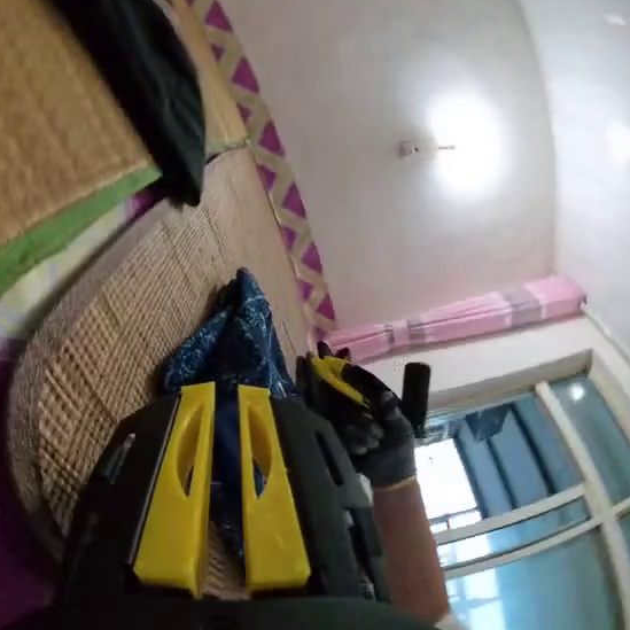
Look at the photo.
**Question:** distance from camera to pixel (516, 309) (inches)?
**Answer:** Roughly 102.0 in.

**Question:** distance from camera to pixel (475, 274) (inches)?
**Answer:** Roughly 111.7 in.

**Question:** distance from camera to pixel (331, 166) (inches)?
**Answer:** Roughly 93.1 in.

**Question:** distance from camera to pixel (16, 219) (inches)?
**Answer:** Roughly 4.8 in.

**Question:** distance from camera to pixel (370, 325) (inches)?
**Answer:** Roughly 109.1 in.

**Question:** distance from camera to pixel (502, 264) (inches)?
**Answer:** Roughly 110.8 in.

